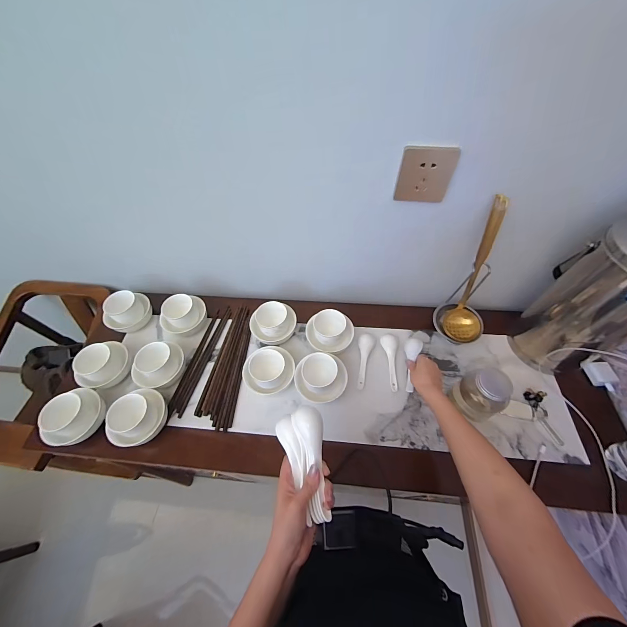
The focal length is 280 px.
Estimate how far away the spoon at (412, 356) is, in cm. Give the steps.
Edges: (417, 338), (405, 390)
Physical span across the view: about 12.0 cm
Span in pixels = sqrt((417 - 405)^2 + (390 - 338)^2) = 53 px
Depth = focal length * physical span / span in pixels = 280 * 12.0 / 53 = 63.4 cm
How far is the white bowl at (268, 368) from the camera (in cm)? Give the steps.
Edges: (266, 348), (266, 388)
Physical span across the view: about 8.8 cm
Span in pixels = 388 - 348 = 40 px
Depth = focal length * physical span / span in pixels = 280 * 8.8 / 40 = 61.6 cm
